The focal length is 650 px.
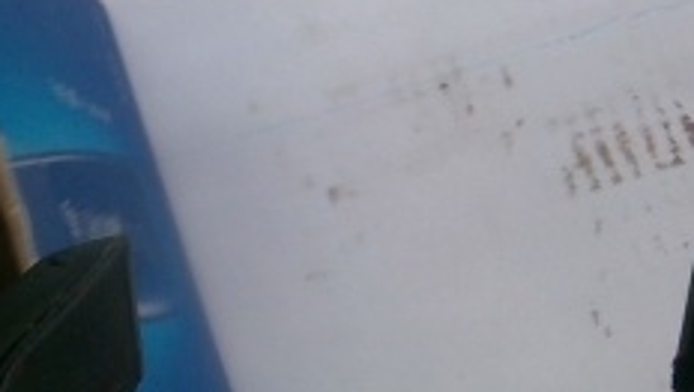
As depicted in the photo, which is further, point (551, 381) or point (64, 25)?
point (551, 381)

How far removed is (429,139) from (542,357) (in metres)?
0.12

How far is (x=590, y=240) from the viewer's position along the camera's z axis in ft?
1.06

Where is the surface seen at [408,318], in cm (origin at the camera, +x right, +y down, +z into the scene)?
(3.0, 6.1, 32.0)

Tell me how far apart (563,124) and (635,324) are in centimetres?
10.7

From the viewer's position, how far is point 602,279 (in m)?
0.32

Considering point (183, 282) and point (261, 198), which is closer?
point (183, 282)

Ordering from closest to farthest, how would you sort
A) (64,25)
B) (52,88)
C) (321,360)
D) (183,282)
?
(52,88)
(64,25)
(183,282)
(321,360)

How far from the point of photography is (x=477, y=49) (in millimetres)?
327

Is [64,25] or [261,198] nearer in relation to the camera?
[64,25]

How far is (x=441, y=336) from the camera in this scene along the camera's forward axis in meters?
0.32

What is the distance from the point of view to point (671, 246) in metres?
0.32

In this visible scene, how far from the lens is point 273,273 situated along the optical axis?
31.9cm

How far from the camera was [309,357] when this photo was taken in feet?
1.04

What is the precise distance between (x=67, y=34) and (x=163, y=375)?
129 millimetres

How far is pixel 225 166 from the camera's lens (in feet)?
1.05

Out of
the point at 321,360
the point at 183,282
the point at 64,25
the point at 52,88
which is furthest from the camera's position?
the point at 321,360

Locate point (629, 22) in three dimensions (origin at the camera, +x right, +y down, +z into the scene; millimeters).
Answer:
(141, -87, 329)

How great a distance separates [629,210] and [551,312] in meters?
0.06

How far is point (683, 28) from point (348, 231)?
197mm

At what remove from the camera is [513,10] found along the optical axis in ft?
1.08

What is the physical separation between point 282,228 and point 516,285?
0.391 feet

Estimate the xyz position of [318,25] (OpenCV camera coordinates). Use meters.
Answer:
(-0.014, -0.084, 0.326)
